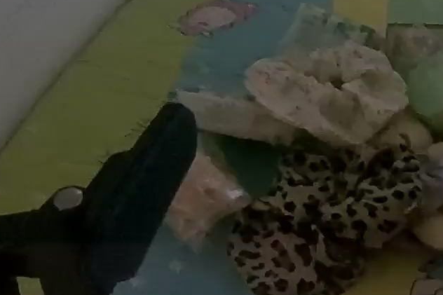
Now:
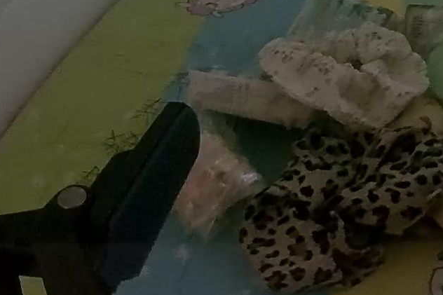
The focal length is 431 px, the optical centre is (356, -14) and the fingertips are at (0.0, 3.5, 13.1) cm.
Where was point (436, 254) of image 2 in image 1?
[417, 265]
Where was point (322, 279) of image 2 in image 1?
[306, 290]
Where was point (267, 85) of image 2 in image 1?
[252, 105]
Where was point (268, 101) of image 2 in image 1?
[254, 120]
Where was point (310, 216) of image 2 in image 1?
[294, 229]
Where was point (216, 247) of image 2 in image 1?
[206, 259]
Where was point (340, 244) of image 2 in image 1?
[321, 257]
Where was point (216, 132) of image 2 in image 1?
[205, 151]
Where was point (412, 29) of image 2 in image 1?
[393, 47]
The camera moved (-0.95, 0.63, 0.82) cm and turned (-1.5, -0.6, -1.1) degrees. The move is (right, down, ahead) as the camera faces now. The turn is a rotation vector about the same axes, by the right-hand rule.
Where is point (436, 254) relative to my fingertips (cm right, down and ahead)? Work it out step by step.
Same point in image 1: (417, 265)
Lens distortion: too large to triangulate
Depth ≈ 18.5 cm
Right of the camera ≈ 4.1 cm
Down from the camera ≈ 13.6 cm
Offset = (right, down, depth) - fingertips = (4.1, 13.6, 18.5) - (0.0, 3.5, 13.1) = (4.1, 10.1, 5.4) cm
Is that point where the fingertips would close? no
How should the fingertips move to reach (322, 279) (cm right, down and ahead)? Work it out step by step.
Same point in image 1: (306, 290)
Lens distortion: too large to triangulate
Depth ≈ 16.1 cm
Right of the camera ≈ -1.5 cm
Down from the camera ≈ 13.2 cm
Offset = (right, down, depth) - fingertips = (-1.5, 13.2, 16.1) - (0.0, 3.5, 13.1) = (-1.5, 9.7, 3.0) cm
Is that point where the fingertips would close? no
